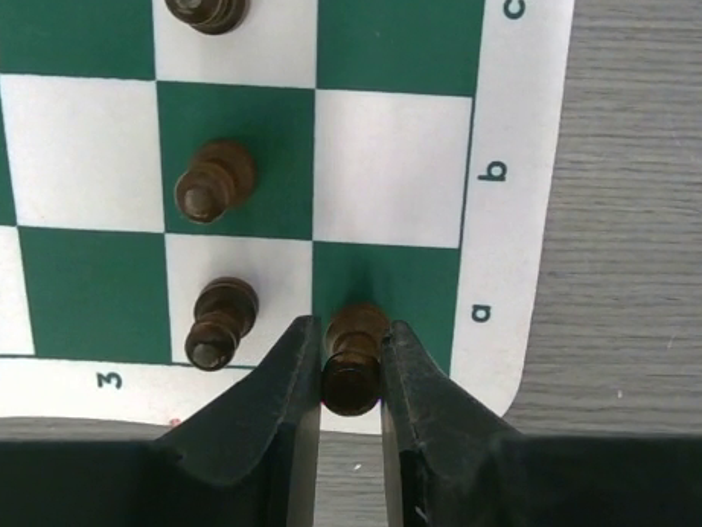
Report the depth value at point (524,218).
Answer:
16.4 cm
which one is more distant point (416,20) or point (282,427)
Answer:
Point (416,20)
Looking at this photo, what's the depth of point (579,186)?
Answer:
16.1 cm
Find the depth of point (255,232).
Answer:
16.5 cm
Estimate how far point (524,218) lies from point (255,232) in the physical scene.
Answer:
6.7 cm
